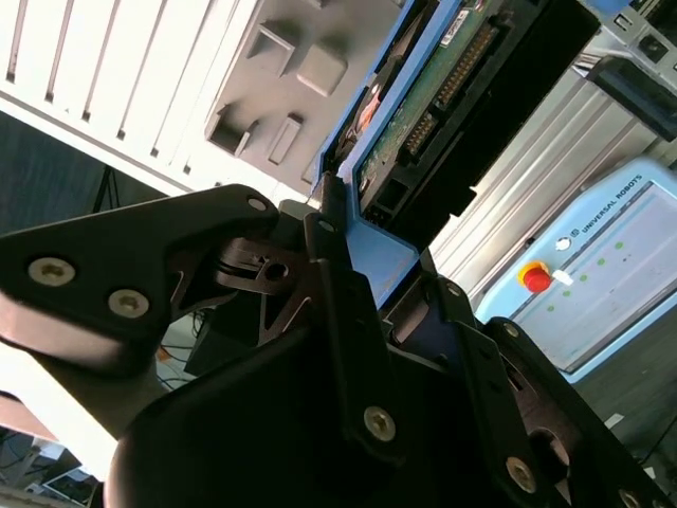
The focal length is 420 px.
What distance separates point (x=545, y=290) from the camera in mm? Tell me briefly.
It's 519 mm away.
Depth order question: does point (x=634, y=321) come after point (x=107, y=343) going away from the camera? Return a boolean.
True
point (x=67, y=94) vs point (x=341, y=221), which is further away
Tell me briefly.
Looks like point (x=67, y=94).
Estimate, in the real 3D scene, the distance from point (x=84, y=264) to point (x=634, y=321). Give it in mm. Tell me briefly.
Looks like 667 mm.
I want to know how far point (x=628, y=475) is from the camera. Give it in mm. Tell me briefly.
It's roughly 89 mm from the lens.
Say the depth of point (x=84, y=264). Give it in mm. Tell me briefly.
About 73 mm from the camera.
